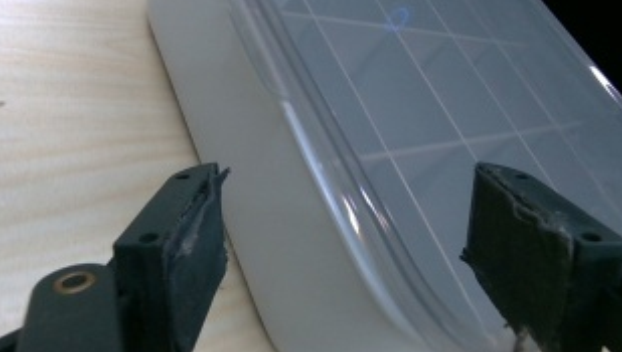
How far apart are point (x=323, y=206) and point (x=371, y=342) in real space, point to point? Measure in mm. A rough figure will do.
Answer:
47 millimeters
How far apart are point (x=55, y=294) and point (x=105, y=204) in real space, point to point? Measure in mm. A rough figure will do.
Answer:
119 millimeters
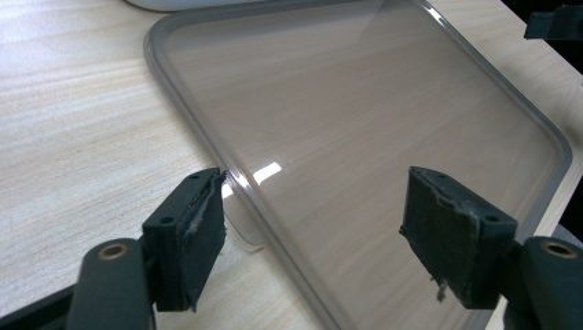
How far apart are point (x=160, y=190) and point (x=345, y=72) in real space, point to point? Measure in mm. A rough figure will do.
Answer:
156 millimeters
How far apart are point (x=40, y=142) and point (x=453, y=62) in real space, point to point? Measure in mm. A rough figure will do.
Answer:
327 millimeters
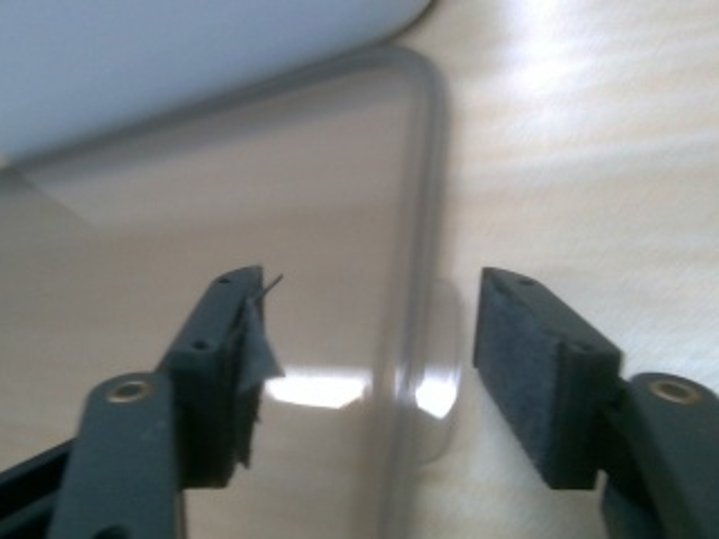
How far apart are point (x=592, y=430) and point (x=358, y=360) in real space, point to point? Measure in mm. A rough figure will do.
Answer:
71 millimeters
How far apart are point (x=129, y=324) and point (x=272, y=385) in real space, point to point? Measure in mm. A rough figure will do.
Answer:
72 millimeters
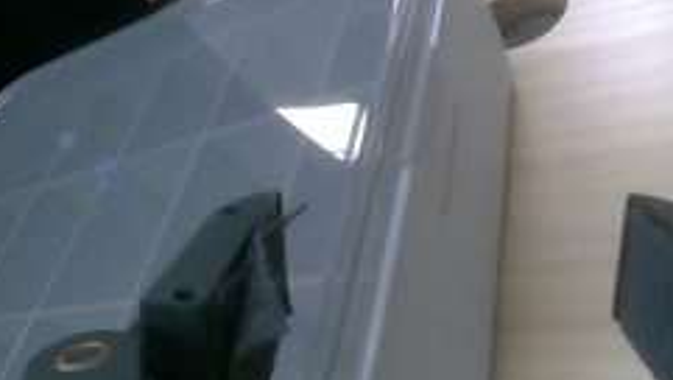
How far apart are point (x=543, y=266) and point (x=448, y=322) in real space, point to point? Measure in mm. A rough figure will do.
Answer:
61 millimeters
How far apart are point (x=629, y=101) and point (x=467, y=71) in real space, point to point? Measure in mm. A rough figure will do.
Answer:
71 millimeters
